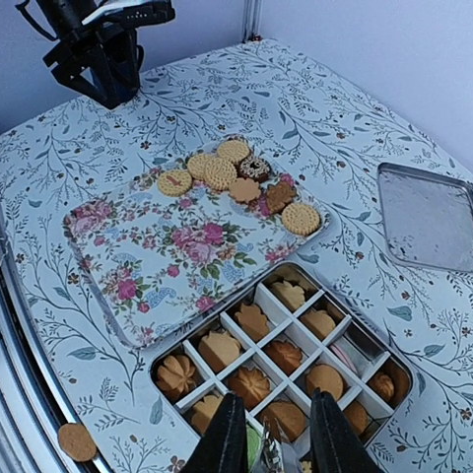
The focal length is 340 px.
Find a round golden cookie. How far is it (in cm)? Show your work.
Position in the image: (301, 219)
Endpoints: (282, 219), (319, 219)
Apparent span = 319 - 282 = 37 px
True span: about 4.8 cm
Distance from the camera = focal length * true span / apparent span = 340 * 4.8 / 37 = 44.1 cm
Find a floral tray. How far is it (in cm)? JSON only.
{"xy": [161, 258], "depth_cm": 37.3}
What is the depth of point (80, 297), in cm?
33.3
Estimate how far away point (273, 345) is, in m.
0.302
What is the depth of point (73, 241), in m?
0.367
